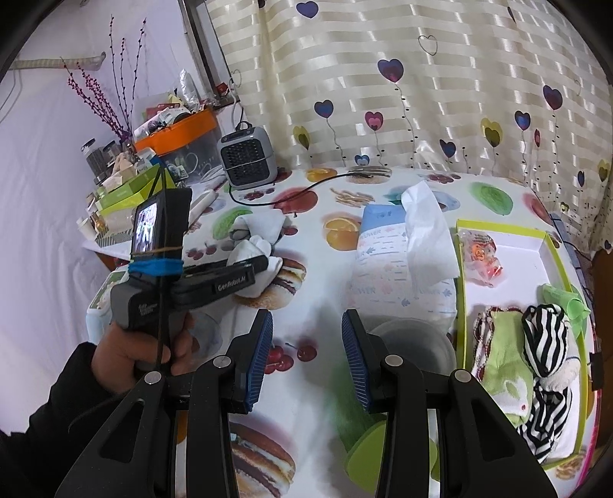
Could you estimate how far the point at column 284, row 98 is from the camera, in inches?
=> 19.7in
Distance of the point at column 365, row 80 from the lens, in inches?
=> 16.7in
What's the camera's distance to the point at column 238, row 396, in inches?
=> 2.6in
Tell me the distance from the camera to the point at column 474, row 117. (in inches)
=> 14.9in
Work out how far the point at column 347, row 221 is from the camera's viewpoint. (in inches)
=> 13.4in
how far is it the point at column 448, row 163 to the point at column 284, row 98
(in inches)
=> 17.5in
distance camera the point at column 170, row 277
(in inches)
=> 6.4in
